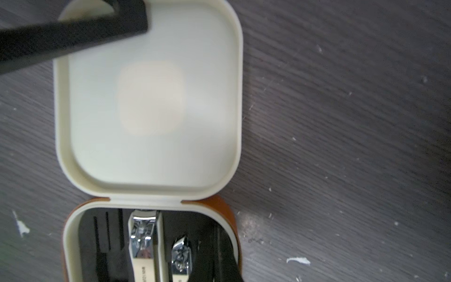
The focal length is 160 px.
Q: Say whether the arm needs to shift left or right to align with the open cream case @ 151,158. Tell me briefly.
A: From what I can see, left.
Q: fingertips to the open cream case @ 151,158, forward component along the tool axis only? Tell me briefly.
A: About 1.4 cm, forward only.
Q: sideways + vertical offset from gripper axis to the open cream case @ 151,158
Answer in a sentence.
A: Move the gripper 4.0 cm to the left and 4.0 cm up.
